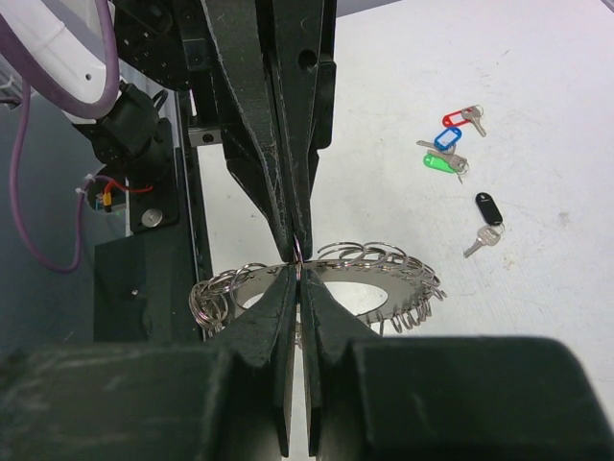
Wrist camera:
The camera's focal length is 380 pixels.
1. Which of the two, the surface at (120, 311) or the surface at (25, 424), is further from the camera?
The surface at (120, 311) is further.
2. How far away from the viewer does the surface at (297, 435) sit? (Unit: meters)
0.391 m or so.
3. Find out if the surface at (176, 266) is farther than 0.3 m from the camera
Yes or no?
Yes.
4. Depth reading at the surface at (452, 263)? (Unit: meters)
About 0.452 m.
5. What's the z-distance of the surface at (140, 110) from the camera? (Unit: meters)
Approximately 0.455 m.
